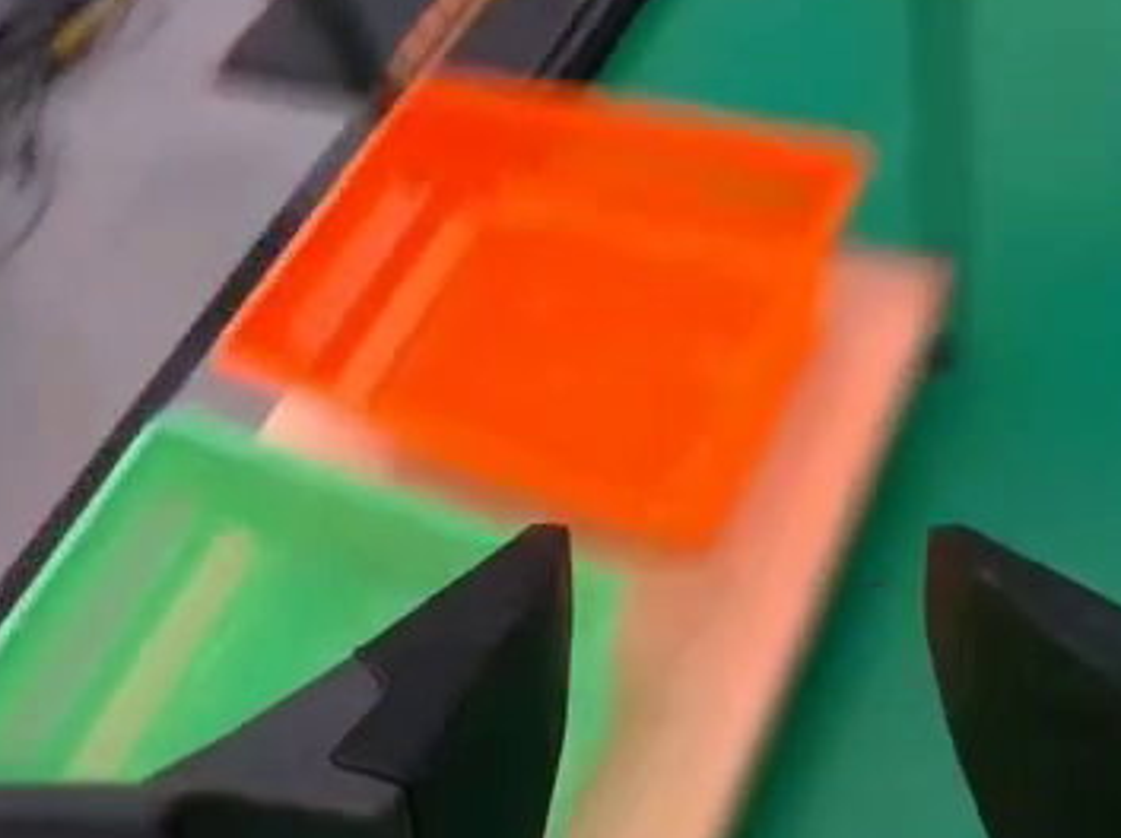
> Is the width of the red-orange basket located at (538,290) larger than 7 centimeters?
yep
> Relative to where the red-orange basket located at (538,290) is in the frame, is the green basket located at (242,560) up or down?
down
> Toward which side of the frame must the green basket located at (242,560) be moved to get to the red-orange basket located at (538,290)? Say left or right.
right
